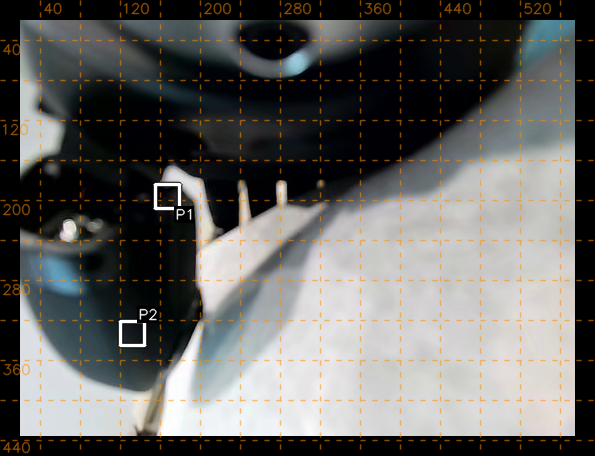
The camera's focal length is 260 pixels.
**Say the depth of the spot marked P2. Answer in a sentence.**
The camera is separated from the spot marked P2 by 6.8 cm.

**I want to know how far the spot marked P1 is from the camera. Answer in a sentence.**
The distance between the lens and the spot marked P1 is 7.1 cm.

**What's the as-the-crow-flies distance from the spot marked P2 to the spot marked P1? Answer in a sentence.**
From the spot marked P2 to the spot marked P1 it is 3.7 cm.

